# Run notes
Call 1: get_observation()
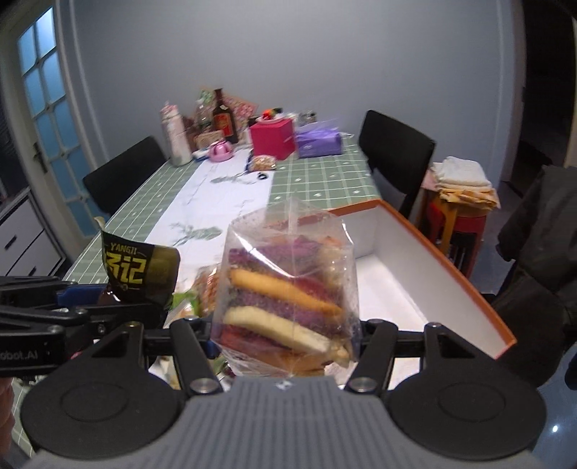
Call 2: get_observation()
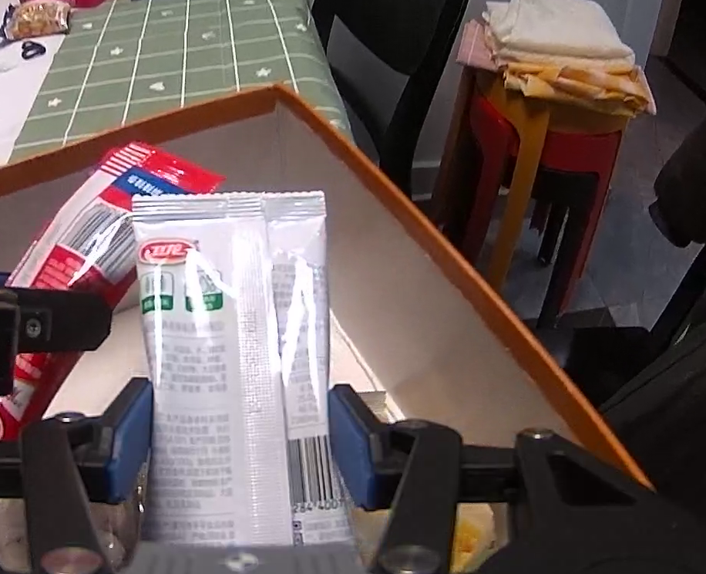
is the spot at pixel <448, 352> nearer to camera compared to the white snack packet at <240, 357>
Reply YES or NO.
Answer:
NO
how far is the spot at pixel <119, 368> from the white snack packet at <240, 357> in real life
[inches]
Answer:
6.6
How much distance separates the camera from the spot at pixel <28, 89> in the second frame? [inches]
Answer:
18.9
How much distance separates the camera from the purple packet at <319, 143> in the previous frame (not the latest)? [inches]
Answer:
32.5
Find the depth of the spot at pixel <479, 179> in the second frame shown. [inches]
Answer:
39.3
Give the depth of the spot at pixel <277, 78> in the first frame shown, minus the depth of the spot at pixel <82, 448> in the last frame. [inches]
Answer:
34.1
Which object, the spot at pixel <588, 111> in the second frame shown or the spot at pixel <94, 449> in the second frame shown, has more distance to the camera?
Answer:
spot at pixel <588, 111> in the second frame shown
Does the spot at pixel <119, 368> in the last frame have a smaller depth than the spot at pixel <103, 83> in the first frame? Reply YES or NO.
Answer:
YES
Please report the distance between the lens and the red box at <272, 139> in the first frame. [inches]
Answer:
32.8
